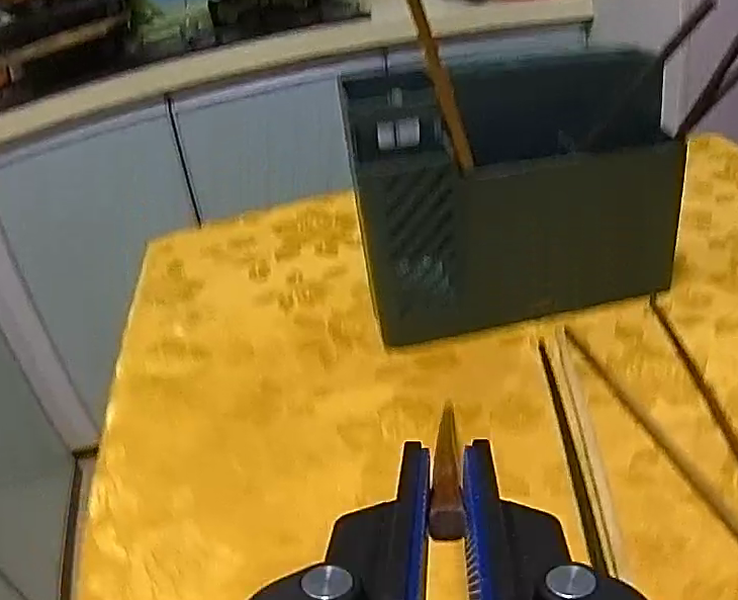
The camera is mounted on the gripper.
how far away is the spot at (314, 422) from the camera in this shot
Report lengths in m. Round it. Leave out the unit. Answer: 0.36
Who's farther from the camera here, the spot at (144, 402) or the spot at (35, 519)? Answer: spot at (35, 519)
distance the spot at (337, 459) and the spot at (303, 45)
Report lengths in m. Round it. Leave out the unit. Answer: 0.80
